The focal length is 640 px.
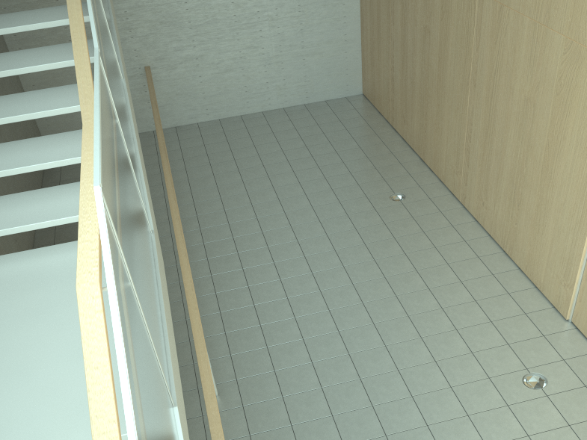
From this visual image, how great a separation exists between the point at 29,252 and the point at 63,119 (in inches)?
237

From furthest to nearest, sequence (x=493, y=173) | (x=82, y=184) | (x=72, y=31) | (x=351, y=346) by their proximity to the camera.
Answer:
(x=493, y=173) → (x=351, y=346) → (x=72, y=31) → (x=82, y=184)

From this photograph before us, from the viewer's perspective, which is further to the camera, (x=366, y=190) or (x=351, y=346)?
(x=366, y=190)

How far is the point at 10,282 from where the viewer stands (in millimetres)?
3760

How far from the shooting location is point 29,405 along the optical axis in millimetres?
2828

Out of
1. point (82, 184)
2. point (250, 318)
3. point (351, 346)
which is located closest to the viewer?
point (82, 184)

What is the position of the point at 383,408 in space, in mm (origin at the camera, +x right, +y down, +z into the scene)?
(689, 1410, 4657)

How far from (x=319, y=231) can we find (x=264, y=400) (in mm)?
2567

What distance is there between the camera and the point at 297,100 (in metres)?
10.3

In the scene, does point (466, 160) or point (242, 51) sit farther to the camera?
point (242, 51)

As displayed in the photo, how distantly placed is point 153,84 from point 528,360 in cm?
674

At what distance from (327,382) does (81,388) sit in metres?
2.49

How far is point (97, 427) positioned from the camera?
71.6 inches

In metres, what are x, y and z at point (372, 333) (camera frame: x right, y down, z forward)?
(0.69, 0.96, 5.46)

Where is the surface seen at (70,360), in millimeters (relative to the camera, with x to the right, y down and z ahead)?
(-1092, 675, 3081)

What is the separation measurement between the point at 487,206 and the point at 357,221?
1.38 m

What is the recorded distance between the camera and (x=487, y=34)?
20.3 feet

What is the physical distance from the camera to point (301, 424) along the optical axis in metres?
4.60

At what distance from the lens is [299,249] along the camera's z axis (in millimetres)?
6766

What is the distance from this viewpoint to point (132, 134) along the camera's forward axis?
455 cm

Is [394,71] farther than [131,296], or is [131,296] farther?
[394,71]

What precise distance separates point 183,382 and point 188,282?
35.3 inches

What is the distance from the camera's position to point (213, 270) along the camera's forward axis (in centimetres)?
659
